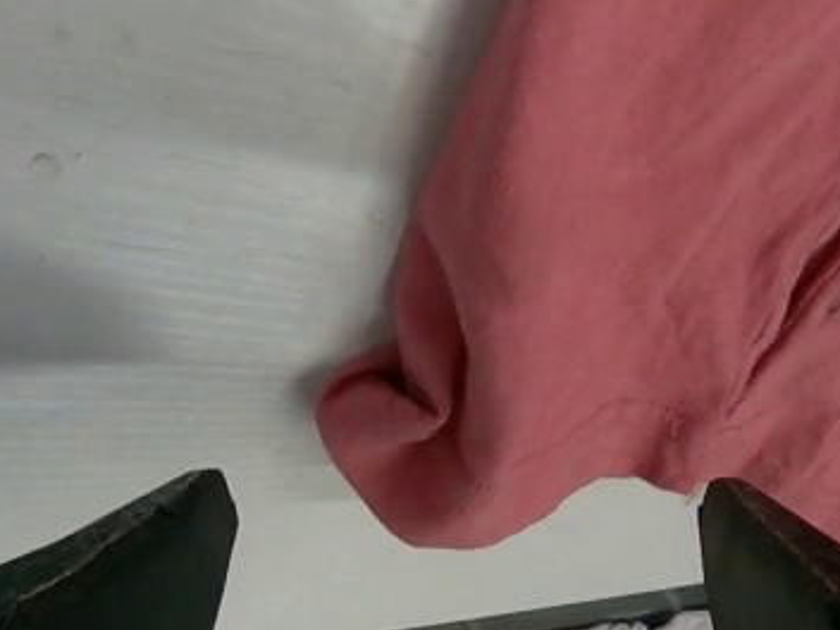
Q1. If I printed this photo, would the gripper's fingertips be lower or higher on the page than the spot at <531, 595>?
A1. Higher.

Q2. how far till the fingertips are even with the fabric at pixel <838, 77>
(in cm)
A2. Roughly 8.7 cm.

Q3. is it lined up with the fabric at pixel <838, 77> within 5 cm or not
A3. no

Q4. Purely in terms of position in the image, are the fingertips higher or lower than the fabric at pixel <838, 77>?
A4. Lower.

